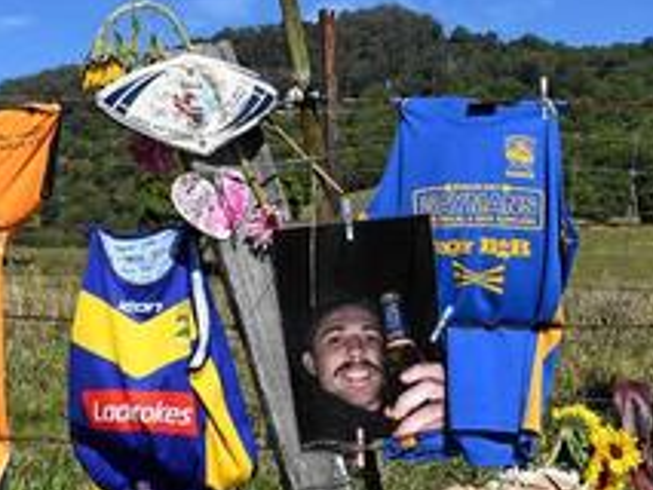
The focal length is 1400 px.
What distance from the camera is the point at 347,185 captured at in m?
4.62

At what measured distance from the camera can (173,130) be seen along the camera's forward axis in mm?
4003

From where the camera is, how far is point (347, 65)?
5068mm

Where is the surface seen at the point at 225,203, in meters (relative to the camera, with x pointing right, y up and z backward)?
(-0.28, 0.11, -4.07)

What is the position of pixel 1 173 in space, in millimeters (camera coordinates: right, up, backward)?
(-984, 215, -4542)

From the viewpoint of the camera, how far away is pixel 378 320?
4.11 meters

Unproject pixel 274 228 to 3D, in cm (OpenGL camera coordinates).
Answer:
(-15, 5, -413)

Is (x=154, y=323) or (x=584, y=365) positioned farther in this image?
(x=584, y=365)

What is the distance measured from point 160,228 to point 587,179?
2305mm

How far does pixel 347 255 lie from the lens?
13.5 feet

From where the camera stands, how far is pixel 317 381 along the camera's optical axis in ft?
13.6

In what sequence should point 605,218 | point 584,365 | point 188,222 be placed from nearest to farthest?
point 188,222
point 605,218
point 584,365

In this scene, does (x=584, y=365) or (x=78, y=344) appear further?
(x=584, y=365)

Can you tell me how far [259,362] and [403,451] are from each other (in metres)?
0.53

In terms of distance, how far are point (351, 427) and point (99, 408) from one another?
2.54ft

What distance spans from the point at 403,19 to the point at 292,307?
3612mm

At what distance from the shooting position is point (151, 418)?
14.1ft

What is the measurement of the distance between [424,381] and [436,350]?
0.10 m

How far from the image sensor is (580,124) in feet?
21.1

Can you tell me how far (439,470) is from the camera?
592cm

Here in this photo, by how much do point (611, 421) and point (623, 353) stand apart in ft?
17.8

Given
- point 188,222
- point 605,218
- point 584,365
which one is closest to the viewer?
point 188,222

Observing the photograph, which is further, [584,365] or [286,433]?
[584,365]
